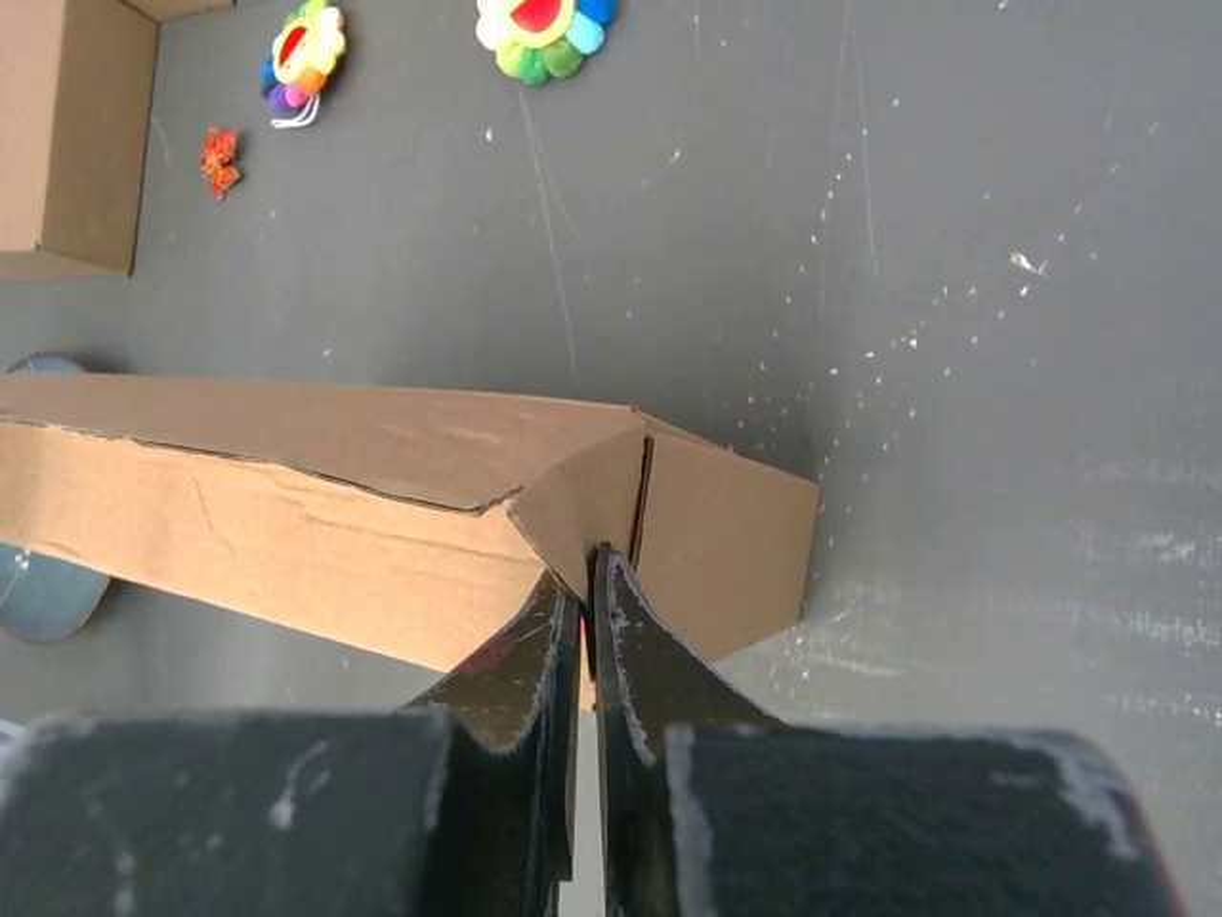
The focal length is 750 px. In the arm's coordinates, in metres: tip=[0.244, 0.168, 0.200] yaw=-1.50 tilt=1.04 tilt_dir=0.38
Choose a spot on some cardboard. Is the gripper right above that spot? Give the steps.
Cardboard: at (379, 520)
Spot straight below the gripper: (681, 559)
Gap right in the picture ~ -0.063 m
Gap up in the picture ~ 0.008 m
Picture right, in the arm's axes = (cos(yaw), sin(yaw)) = (cos(-1.50), sin(-1.50)) = (0.071, -0.997)
Picture up, in the arm's axes = (-sin(yaw), cos(yaw)) = (0.997, 0.071)
Move = gap right * picture right + gap up * picture up = -0.063 * (0.071, -0.997) + 0.008 * (0.997, 0.071) = (0.004, 0.063) m
Goal = tip + move = (0.244, 0.168) + (0.004, 0.063) = (0.248, 0.231) m
Length of the move = sqrt(0.004**2 + 0.063**2) = 0.063 m
Lined up (within 0.02 m)? 0.063 >= 0.02, so no
